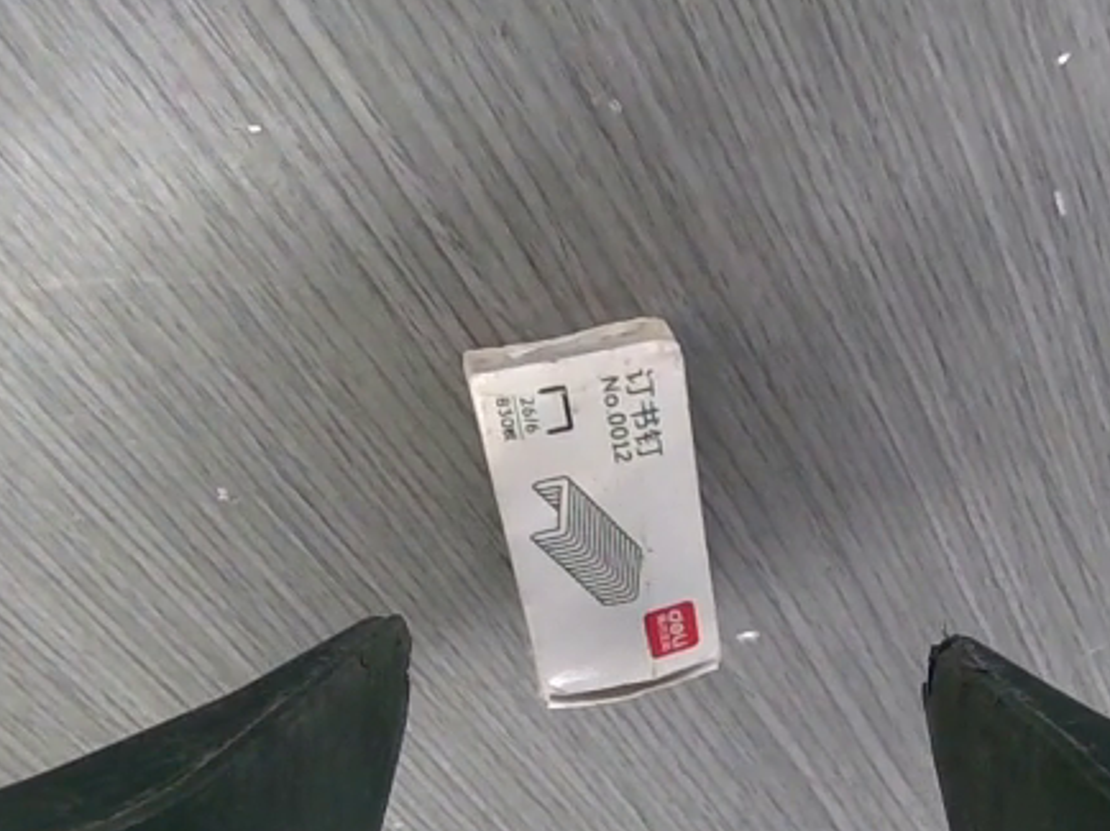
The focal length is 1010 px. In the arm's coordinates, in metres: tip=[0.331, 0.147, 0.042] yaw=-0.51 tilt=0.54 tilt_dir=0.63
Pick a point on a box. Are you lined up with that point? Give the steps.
Box: pixel (584, 412)
Spot straight below the gripper: (651, 621)
Gap right in the image ≈ -0.010 m
Gap up in the image ≈ 0.034 m
Image right, in the arm's axes = (cos(yaw), sin(yaw)) = (cos(-0.51), sin(-0.51)) = (0.873, -0.488)
Image up, in the arm's axes = (-sin(yaw), cos(yaw)) = (0.488, 0.873)
Move = gap right × image right + gap up × image up = -0.010 × (0.873, -0.488) + 0.034 × (0.488, 0.873) = (0.008, 0.035) m
Target = tip + move = (0.331, 0.147) + (0.008, 0.035) = (0.339, 0.182) m
Length of the move = √(0.008² + 0.035²) = 0.036 m
Lined up (within 0.02 m)? 0.036 ≥ 0.02, so no
